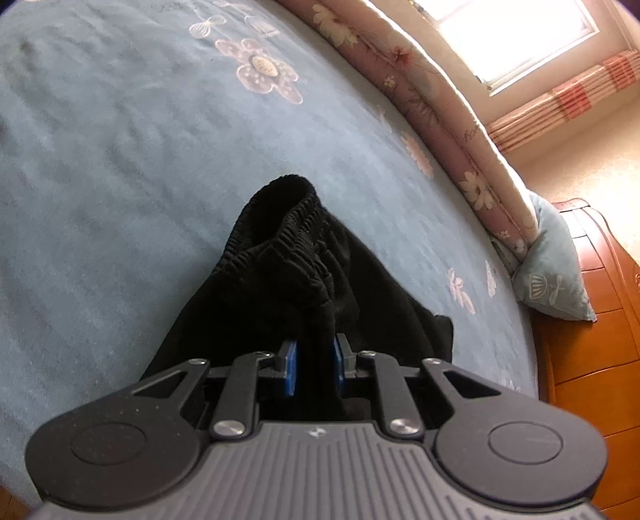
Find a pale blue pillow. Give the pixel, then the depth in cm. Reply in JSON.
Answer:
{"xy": [552, 276], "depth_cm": 87.1}

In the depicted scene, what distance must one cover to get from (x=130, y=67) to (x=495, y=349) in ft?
2.713

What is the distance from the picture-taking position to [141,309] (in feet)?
0.555

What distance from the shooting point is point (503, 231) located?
0.948 meters

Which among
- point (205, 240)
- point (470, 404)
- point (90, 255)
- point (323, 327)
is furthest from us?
point (205, 240)

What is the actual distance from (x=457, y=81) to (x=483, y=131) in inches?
61.29

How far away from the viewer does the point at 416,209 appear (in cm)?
54.3

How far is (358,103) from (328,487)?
689 millimetres

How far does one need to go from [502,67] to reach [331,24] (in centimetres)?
197.8

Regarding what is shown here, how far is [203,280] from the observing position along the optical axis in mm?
208

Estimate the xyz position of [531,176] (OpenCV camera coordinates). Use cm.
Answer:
(175.8, -76.1, 188.5)

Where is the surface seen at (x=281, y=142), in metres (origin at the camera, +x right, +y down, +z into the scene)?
(-0.043, -0.154, 0.338)

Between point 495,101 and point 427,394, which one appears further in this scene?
point 495,101

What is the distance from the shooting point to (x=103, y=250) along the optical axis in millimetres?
163

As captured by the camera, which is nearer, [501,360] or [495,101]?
[501,360]

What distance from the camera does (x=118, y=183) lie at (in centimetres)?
18.4

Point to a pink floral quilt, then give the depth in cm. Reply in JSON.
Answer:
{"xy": [431, 92], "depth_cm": 74.0}

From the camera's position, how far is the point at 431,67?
27.41 inches

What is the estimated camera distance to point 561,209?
135.5 centimetres

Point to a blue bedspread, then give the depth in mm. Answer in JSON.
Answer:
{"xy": [119, 159], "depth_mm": 189}
